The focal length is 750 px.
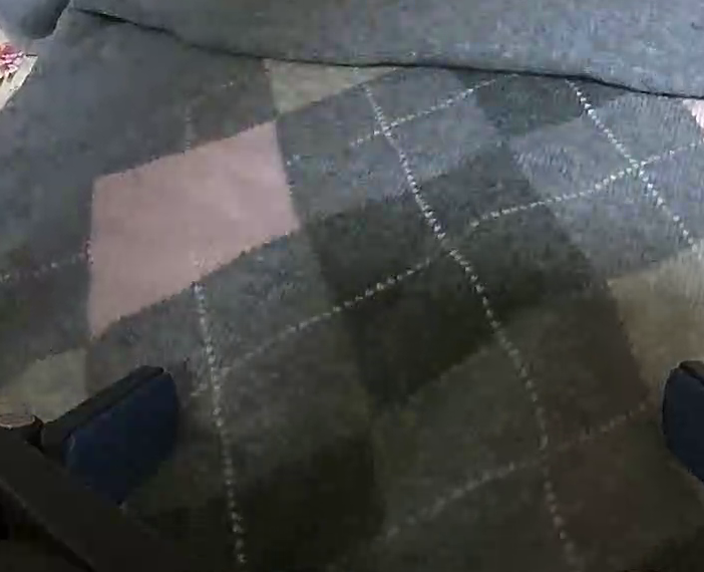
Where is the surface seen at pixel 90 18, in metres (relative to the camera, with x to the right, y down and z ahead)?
(-0.107, -0.104, 0.275)

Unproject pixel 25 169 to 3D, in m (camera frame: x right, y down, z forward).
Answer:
(-0.099, -0.033, 0.210)

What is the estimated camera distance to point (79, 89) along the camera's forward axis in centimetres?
24.1

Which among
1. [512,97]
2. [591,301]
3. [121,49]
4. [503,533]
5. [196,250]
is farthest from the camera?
[121,49]

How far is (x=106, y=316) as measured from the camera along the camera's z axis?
0.523 feet

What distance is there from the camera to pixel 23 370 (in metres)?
0.15

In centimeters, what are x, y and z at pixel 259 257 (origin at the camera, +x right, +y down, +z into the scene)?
(-2.1, -0.6, 16.8)

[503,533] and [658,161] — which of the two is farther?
[658,161]

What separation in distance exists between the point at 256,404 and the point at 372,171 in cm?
7.6

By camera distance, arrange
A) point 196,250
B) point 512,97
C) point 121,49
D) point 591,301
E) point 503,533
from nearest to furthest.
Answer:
point 503,533 → point 591,301 → point 196,250 → point 512,97 → point 121,49

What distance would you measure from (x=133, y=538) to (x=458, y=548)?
0.183ft

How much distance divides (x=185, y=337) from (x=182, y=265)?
24 mm

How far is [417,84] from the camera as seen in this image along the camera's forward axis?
218 millimetres

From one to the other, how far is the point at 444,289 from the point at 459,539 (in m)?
0.06

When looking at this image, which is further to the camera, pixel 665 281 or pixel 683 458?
pixel 665 281

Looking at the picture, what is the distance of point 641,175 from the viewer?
0.17 m

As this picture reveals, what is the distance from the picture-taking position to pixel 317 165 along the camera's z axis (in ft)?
0.63

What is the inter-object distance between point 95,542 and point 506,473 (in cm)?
7.0

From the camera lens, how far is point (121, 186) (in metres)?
0.20

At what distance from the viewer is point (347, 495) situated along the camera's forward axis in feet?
0.39

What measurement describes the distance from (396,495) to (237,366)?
43mm

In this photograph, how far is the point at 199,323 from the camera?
15.4cm

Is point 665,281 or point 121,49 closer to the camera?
point 665,281
